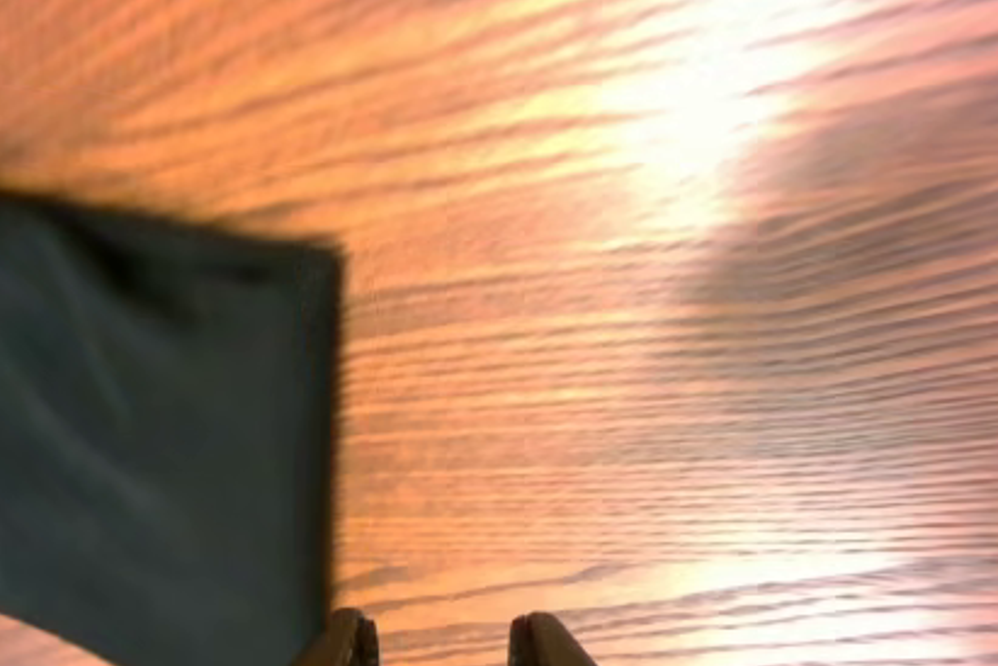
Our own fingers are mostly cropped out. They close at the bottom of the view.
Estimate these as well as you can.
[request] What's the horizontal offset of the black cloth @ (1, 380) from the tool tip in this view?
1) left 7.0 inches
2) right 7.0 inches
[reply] 1
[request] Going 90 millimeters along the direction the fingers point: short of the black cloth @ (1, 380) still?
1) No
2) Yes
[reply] 2
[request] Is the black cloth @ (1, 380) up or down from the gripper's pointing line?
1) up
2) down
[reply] 2
